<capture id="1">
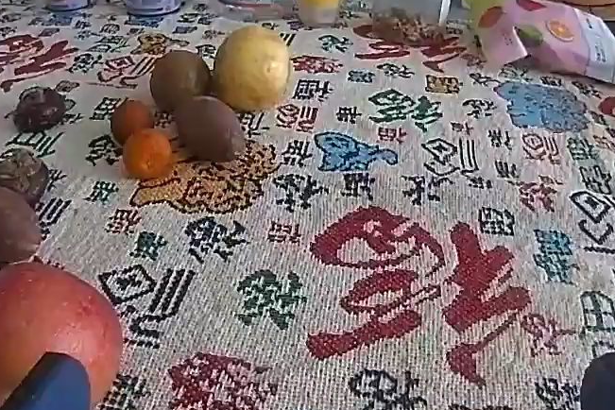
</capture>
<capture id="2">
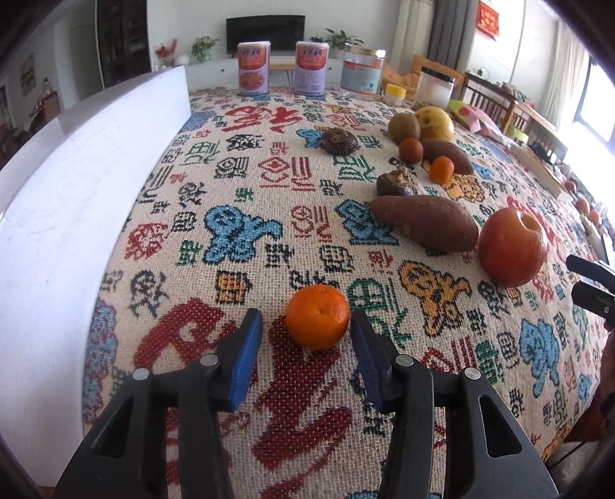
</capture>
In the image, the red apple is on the right.
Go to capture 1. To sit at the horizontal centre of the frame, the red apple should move right.
